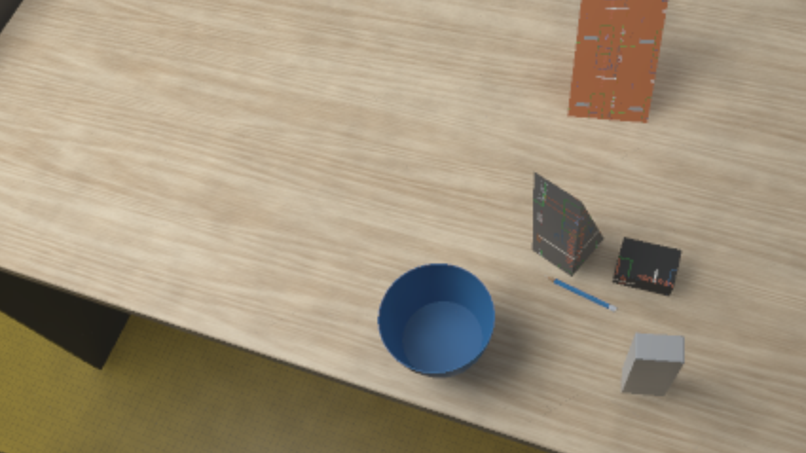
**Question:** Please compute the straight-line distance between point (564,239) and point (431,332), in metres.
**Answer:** 0.205 metres

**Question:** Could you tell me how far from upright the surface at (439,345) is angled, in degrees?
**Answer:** 90°

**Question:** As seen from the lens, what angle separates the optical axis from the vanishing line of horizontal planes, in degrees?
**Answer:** 61°

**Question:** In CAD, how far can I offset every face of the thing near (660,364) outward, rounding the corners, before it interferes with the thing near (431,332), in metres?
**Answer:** 0.153 metres

